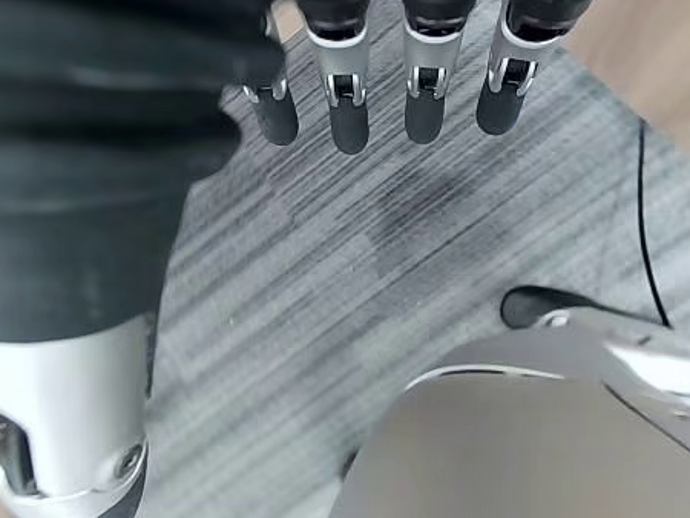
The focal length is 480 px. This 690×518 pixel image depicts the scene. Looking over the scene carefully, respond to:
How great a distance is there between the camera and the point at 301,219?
25.32 inches

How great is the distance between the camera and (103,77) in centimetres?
5.0

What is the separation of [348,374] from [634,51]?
474 millimetres

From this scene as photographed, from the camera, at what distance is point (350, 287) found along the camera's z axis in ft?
2.079

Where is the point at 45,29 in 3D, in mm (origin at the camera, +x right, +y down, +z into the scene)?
(-28, -22, 45)

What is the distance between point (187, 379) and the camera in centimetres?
66.9

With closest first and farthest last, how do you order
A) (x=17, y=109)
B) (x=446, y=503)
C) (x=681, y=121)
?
(x=17, y=109) → (x=446, y=503) → (x=681, y=121)

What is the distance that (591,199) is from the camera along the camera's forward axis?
587 mm

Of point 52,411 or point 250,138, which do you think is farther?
point 250,138

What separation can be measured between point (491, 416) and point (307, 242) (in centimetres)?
47.6

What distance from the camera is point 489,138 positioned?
60.5 cm

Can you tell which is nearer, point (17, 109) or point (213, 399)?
point (17, 109)

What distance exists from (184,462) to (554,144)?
638mm

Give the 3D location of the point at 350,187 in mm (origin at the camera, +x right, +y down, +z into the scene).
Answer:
(6, -94, 632)

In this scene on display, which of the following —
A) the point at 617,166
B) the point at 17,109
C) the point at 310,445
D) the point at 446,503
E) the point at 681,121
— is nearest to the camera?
the point at 17,109

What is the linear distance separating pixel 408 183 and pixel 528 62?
485 millimetres

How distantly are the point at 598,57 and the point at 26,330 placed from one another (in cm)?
59.8

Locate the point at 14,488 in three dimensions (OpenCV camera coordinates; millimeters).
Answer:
(-42, 29, 61)

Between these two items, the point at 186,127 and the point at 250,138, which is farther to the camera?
the point at 250,138

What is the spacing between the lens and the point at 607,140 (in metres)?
0.583

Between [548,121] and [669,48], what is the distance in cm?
16.7

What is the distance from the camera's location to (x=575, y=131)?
0.589 metres

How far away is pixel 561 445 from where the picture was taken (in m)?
0.164
